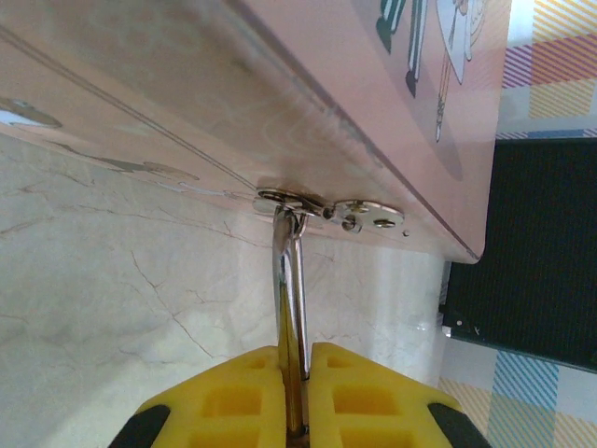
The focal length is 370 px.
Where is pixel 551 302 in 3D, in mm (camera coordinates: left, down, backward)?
(-326, 98, -457)

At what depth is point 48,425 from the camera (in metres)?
0.10

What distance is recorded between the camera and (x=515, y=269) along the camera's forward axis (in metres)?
0.49

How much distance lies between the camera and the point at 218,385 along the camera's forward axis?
0.231ft

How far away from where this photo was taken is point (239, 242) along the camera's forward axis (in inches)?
6.23

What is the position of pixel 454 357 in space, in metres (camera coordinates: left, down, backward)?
(-0.289, 0.238, -0.651)

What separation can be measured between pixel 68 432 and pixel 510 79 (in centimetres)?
73.2

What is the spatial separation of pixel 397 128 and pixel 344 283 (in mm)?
191

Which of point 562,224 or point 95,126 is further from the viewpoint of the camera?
point 562,224

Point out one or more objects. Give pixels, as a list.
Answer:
- hasp (328, 203)

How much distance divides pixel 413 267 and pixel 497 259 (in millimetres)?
182

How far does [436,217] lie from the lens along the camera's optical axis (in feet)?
0.32

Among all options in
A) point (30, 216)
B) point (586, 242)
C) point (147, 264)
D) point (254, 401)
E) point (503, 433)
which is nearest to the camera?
point (254, 401)

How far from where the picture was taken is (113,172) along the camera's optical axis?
10.8 cm

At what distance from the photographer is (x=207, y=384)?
70 mm

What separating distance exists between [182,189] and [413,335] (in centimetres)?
38.3

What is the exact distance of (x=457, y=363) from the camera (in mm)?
645

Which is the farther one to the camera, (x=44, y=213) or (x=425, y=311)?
(x=425, y=311)
